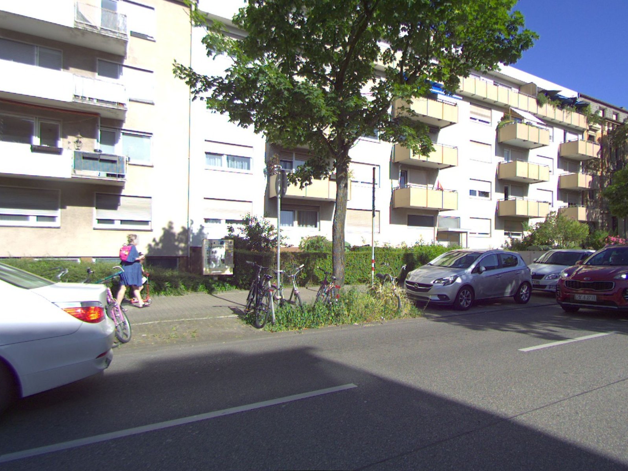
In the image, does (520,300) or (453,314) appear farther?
(520,300)

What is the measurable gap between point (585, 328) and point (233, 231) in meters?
12.2

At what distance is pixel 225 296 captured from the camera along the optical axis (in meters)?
9.95

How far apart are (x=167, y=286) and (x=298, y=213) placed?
11.5 metres

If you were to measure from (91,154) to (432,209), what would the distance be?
20.0 m

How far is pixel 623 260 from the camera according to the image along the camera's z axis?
897 cm

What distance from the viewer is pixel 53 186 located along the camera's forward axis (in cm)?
1580

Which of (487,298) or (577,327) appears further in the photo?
(487,298)

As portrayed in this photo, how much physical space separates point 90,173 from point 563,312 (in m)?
16.3

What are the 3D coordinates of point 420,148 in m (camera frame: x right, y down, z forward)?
(2.79, -2.19, 10.11)

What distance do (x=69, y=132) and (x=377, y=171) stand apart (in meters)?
16.1

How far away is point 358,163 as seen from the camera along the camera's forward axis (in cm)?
2330

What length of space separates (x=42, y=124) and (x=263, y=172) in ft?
34.7

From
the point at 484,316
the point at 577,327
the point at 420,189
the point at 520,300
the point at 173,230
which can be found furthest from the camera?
the point at 420,189

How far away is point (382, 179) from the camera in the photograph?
947 inches

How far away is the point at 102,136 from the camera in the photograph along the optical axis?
16.8m

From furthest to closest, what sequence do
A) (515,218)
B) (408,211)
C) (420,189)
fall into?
(515,218) → (408,211) → (420,189)

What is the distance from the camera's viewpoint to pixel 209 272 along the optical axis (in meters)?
12.8

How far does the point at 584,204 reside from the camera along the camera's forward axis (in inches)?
1298

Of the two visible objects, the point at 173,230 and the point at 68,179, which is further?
the point at 173,230

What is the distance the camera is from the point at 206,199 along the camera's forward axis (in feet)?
61.7

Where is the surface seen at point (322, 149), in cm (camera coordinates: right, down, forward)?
(22, -208, 973)

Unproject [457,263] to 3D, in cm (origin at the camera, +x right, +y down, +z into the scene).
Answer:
(375, 69, 1003)
